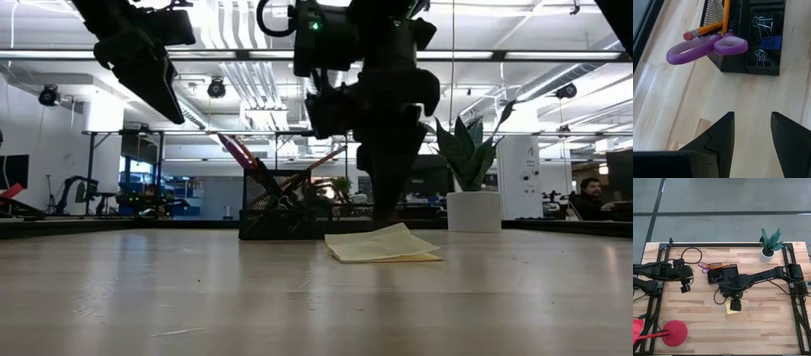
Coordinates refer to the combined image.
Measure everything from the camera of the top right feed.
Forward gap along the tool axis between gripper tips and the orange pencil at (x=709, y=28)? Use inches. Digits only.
5.3
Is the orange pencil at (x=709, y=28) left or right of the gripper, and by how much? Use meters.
0.050 left
